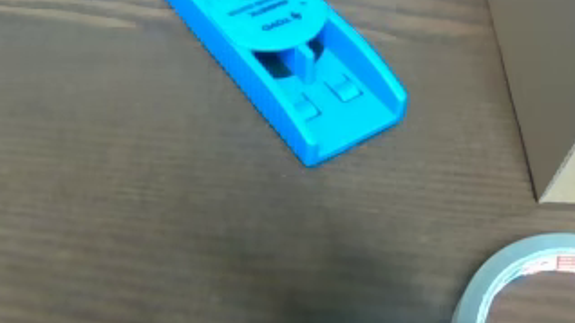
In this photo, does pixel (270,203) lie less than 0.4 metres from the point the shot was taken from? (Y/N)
Y
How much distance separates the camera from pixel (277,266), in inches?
Its depth is about 8.6 inches.
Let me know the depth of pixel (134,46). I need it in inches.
11.5 inches or so.
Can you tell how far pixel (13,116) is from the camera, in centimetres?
About 26.3 centimetres.
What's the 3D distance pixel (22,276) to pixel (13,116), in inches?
Close to 3.3 inches.
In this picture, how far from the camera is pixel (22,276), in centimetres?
It's about 21.5 centimetres away.
